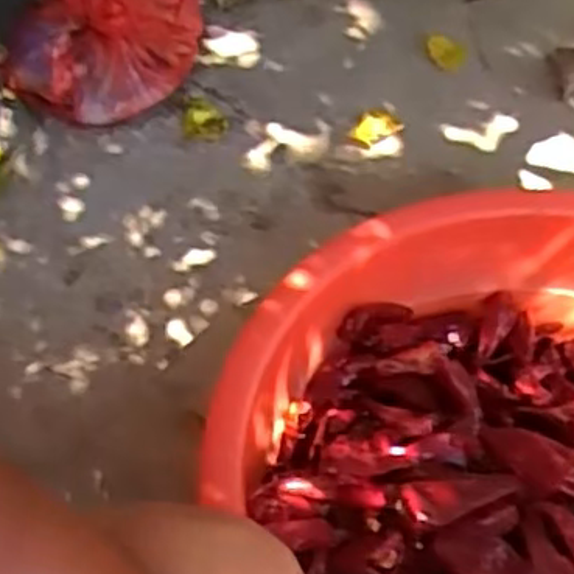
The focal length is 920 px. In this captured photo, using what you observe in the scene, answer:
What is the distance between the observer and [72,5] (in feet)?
3.683

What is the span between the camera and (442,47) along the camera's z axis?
1.237 metres

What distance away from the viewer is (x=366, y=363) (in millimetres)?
773

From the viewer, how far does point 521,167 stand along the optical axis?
1.139 m

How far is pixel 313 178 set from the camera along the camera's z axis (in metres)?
1.122

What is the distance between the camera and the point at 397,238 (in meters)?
0.819

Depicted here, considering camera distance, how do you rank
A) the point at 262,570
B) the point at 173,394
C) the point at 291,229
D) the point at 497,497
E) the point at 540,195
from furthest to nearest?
the point at 291,229, the point at 173,394, the point at 540,195, the point at 497,497, the point at 262,570

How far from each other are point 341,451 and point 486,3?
847 mm

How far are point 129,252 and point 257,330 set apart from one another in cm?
35.7

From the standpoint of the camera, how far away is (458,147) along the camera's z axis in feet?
3.745

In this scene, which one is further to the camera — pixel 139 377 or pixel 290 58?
pixel 290 58

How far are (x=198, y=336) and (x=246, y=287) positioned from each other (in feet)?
0.274

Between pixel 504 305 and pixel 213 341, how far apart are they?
304mm

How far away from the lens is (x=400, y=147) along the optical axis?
3.716 feet

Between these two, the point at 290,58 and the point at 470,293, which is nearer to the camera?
the point at 470,293

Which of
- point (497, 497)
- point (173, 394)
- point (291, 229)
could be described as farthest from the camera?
point (291, 229)

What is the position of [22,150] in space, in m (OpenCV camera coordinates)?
(-0.327, -0.170, 1.110)

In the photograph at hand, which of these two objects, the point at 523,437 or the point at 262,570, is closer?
the point at 262,570

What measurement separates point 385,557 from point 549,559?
0.105 m

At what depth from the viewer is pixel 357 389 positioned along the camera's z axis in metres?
0.795

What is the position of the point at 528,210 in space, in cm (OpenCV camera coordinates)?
(21.3, -6.8, 84.4)

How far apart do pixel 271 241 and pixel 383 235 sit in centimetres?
28.2

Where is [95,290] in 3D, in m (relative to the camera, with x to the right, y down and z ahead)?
(-0.212, 0.003, 1.000)
